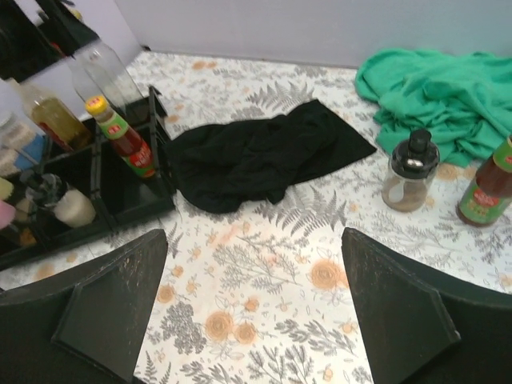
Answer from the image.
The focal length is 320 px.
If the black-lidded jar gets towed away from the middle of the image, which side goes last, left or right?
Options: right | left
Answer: left
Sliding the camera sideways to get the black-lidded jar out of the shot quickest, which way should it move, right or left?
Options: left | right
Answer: left
